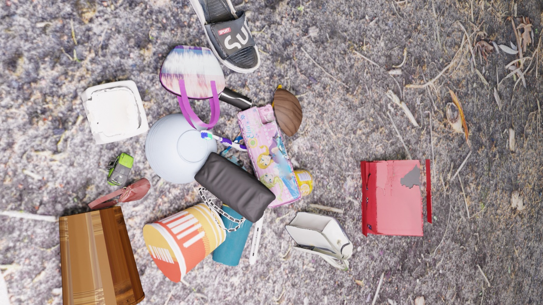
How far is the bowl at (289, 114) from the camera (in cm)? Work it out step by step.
Edges: (278, 85), (294, 134)
Actual span ~ 12.5 cm
Span in pixels = sqrt((294 - 278)**2 + (134 - 85)**2) = 52 px
Focal length ~ 390 px
Distance = focal length * actual span / span in pixels = 390 * 12.5 / 52 = 93.8 cm
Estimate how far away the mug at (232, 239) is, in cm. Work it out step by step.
Edges: (236, 212), (221, 263)
Actual span ~ 11.8 cm
Span in pixels = sqrt((236 - 221)**2 + (263 - 212)**2) = 53 px
Distance = focal length * actual span / span in pixels = 390 * 11.8 / 53 = 86.8 cm
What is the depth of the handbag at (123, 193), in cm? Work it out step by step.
Edges: (91, 209), (149, 182)
Actual span ~ 11.7 cm
Span in pixels = sqrt((149 - 91)**2 + (209 - 182)**2) = 64 px
Distance = focal length * actual span / span in pixels = 390 * 11.7 / 64 = 71.3 cm
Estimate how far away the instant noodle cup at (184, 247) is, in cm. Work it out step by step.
Edges: (151, 257), (222, 221)
Actual span ~ 15.8 cm
Span in pixels = sqrt((222 - 151)**2 + (257 - 221)**2) = 80 px
Distance = focal length * actual span / span in pixels = 390 * 15.8 / 80 = 77.0 cm
